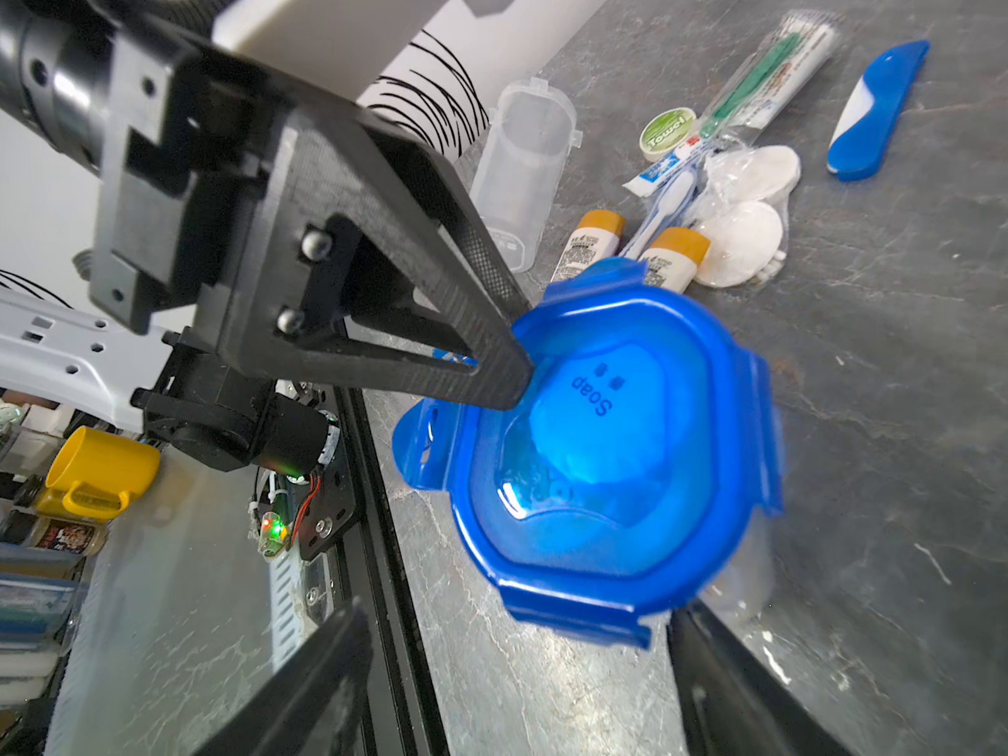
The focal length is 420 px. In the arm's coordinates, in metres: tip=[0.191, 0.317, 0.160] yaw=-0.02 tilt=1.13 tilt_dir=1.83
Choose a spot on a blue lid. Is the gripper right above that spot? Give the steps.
Blue lid: at (594, 446)
Going straight down, the gripper lands at: (530, 619)
Gap right in the picture ~ 0.019 m
Gap up in the picture ~ 0.035 m
Picture right, in the arm's axes = (cos(yaw), sin(yaw)) = (cos(-0.02), sin(-0.02)) = (1.000, -0.020)
Picture up, in the arm's axes = (-sin(yaw), cos(yaw)) = (0.020, 1.000)
Move = gap right * picture right + gap up * picture up = 0.019 * (1.000, -0.020) + 0.035 * (0.020, 1.000) = (0.020, 0.035) m
New position = tip + move = (0.191, 0.317) + (0.020, 0.035) = (0.211, 0.352) m
Distance to move = sqrt(0.020**2 + 0.035**2) = 0.040 m
Lined up (within 0.02 m)? 0.040 >= 0.02, so no
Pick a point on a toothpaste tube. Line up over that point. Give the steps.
Toothpaste tube: at (657, 171)
Going straight down, the gripper lands at: (530, 619)
Gap right in the picture ~ 0.046 m
Gap up in the picture ~ 0.283 m
Picture right, in the arm's axes = (cos(yaw), sin(yaw)) = (cos(-0.02), sin(-0.02)) = (1.000, -0.020)
Picture up, in the arm's axes = (-sin(yaw), cos(yaw)) = (0.020, 1.000)
Move = gap right * picture right + gap up * picture up = 0.046 * (1.000, -0.020) + 0.283 * (0.020, 1.000) = (0.052, 0.282) m
New position = tip + move = (0.191, 0.317) + (0.052, 0.282) = (0.243, 0.599) m
Distance to move = sqrt(0.052**2 + 0.282**2) = 0.287 m
Lined up already (within 0.02 m)? 0.287 >= 0.02, so no
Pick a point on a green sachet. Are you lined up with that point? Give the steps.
Green sachet: at (772, 78)
Going straight down, the gripper lands at: (530, 619)
Gap right in the picture ~ 0.133 m
Gap up in the picture ~ 0.313 m
Picture right, in the arm's axes = (cos(yaw), sin(yaw)) = (cos(-0.02), sin(-0.02)) = (1.000, -0.020)
Picture up, in the arm's axes = (-sin(yaw), cos(yaw)) = (0.020, 1.000)
Move = gap right * picture right + gap up * picture up = 0.133 * (1.000, -0.020) + 0.313 * (0.020, 1.000) = (0.139, 0.310) m
New position = tip + move = (0.191, 0.317) + (0.139, 0.310) = (0.330, 0.627) m
Distance to move = sqrt(0.139**2 + 0.310**2) = 0.340 m
Lined up (within 0.02 m)? 0.340 >= 0.02, so no
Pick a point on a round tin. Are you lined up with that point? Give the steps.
Round tin: at (668, 130)
Going straight down, the gripper lands at: (530, 619)
Gap right in the picture ~ 0.062 m
Gap up in the picture ~ 0.343 m
Picture right, in the arm's axes = (cos(yaw), sin(yaw)) = (cos(-0.02), sin(-0.02)) = (1.000, -0.020)
Picture up, in the arm's axes = (-sin(yaw), cos(yaw)) = (0.020, 1.000)
Move = gap right * picture right + gap up * picture up = 0.062 * (1.000, -0.020) + 0.343 * (0.020, 1.000) = (0.069, 0.342) m
New position = tip + move = (0.191, 0.317) + (0.069, 0.342) = (0.260, 0.659) m
Distance to move = sqrt(0.069**2 + 0.342**2) = 0.349 m
Lined up (within 0.02 m)? 0.349 >= 0.02, so no
